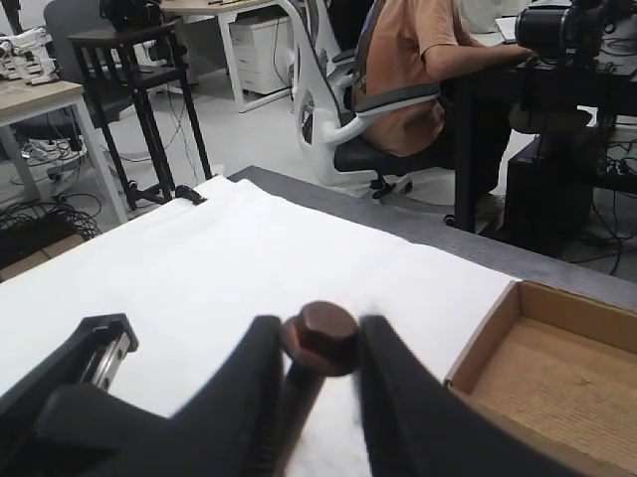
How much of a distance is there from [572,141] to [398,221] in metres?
1.229

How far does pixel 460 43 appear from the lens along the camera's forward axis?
141.2 centimetres

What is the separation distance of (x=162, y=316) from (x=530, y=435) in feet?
1.290

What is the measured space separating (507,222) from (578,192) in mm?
277

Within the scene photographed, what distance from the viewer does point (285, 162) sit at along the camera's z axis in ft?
8.688

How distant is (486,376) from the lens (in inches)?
17.06

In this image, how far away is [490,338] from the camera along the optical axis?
17.31 inches

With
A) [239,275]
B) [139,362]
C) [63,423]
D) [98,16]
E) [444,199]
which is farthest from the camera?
[98,16]

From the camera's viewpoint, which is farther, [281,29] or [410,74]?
[281,29]

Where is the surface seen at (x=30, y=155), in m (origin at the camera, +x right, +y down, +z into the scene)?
(-1.749, -0.370, 2.981)

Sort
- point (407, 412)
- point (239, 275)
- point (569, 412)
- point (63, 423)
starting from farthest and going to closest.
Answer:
point (239, 275), point (569, 412), point (63, 423), point (407, 412)

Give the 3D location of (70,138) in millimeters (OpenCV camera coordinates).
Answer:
(-1232, -386, 2433)

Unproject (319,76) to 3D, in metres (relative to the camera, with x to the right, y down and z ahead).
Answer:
(0.003, -0.433, 1.503)

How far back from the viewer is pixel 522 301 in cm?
48.9

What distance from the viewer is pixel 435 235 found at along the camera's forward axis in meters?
0.643

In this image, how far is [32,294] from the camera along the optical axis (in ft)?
2.065

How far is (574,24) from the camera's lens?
0.968 meters

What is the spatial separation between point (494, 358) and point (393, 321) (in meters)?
0.105

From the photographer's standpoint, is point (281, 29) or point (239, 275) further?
point (281, 29)

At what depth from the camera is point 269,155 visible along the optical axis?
275.7 centimetres

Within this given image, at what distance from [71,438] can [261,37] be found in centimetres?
358.4

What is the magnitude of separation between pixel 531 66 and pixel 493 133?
0.358 m

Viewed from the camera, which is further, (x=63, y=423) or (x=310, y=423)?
(x=310, y=423)
